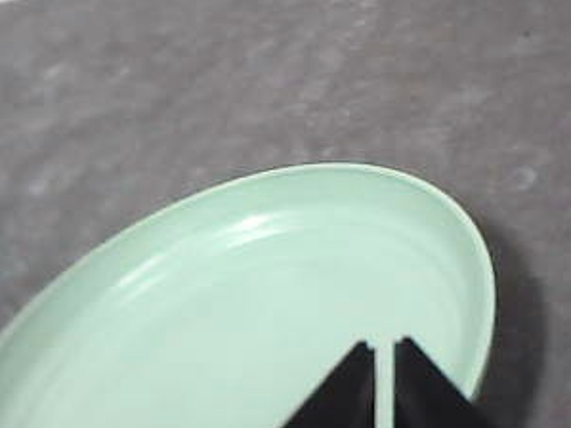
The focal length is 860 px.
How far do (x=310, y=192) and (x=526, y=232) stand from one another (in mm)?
93

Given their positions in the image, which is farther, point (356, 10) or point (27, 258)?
point (356, 10)

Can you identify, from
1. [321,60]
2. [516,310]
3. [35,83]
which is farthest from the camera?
[35,83]

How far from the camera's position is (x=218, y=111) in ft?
1.648

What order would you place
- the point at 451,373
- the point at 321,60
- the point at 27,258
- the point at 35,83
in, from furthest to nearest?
the point at 35,83, the point at 321,60, the point at 27,258, the point at 451,373

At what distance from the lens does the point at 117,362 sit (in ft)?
1.141

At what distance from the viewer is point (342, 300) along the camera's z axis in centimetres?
32.4

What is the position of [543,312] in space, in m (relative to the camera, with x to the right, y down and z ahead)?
(0.086, 0.033, 0.283)

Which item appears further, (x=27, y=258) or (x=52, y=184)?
(x=52, y=184)

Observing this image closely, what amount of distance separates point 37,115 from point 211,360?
1.080 ft

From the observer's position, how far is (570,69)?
39.2 centimetres

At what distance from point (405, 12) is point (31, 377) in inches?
11.82

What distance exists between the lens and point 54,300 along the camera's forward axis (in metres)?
0.363

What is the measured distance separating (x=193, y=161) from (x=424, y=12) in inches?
6.48

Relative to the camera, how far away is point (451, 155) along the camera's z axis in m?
0.375

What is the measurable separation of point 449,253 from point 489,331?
58 mm

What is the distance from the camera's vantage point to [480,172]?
0.357m

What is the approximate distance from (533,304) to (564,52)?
0.171 meters

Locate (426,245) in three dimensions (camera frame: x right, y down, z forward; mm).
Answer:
(52, 12, 314)

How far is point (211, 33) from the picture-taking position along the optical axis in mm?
605

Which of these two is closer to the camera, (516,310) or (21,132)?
(516,310)

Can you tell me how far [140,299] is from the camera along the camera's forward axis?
37.0 centimetres

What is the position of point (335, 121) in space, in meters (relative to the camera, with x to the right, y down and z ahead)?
(0.025, -0.048, 0.442)
